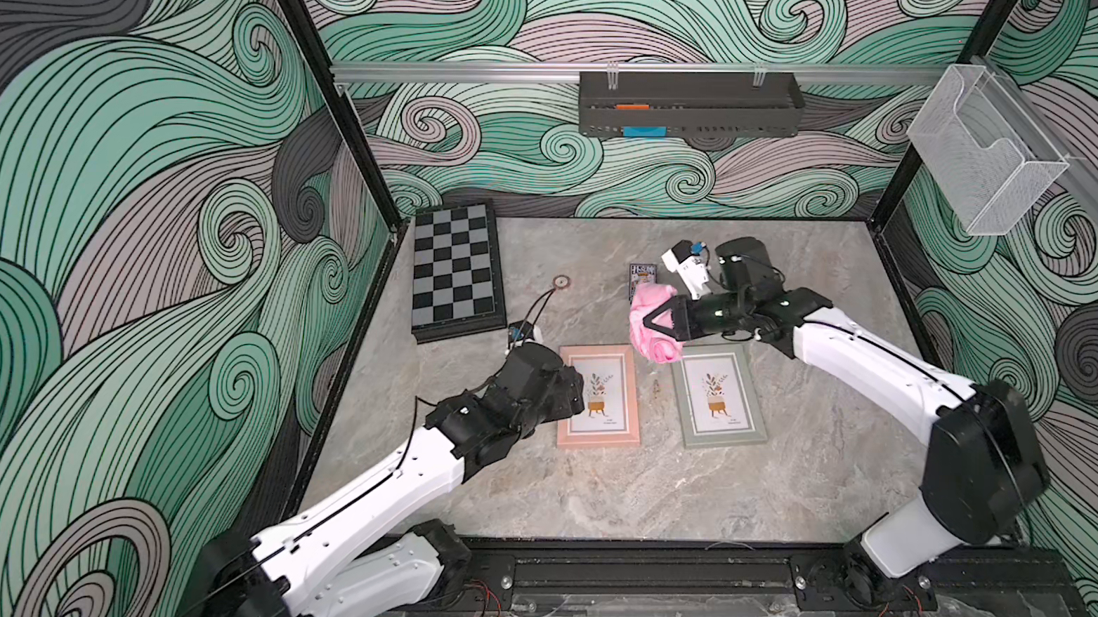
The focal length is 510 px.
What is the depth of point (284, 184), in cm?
87.2
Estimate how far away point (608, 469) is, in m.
0.86
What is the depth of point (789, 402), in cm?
93.6
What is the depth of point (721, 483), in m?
0.85
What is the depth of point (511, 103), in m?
1.05
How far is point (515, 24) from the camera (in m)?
0.92
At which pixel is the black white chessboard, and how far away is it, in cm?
(457, 283), 106.6 cm
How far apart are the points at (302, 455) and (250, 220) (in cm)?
43.1
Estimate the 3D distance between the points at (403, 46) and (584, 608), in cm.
98.9
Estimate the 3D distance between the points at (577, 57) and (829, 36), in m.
0.47
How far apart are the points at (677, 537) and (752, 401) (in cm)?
26.3
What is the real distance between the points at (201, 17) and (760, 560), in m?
1.12
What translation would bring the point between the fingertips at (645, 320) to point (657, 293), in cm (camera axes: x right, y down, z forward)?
1.7, -4.4, -2.3
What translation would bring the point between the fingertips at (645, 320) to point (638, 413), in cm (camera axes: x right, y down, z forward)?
-0.7, 17.6, 8.6
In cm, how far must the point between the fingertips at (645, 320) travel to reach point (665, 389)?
20.4
